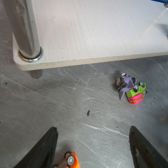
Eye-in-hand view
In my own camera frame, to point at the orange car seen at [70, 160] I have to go down.
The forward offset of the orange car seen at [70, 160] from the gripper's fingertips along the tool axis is 0.018 m.
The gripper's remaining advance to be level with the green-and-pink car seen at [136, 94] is 0.128 m.
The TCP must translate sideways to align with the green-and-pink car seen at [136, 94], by 0.100 m to the right.
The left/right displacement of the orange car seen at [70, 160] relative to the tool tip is 0.030 m to the left.
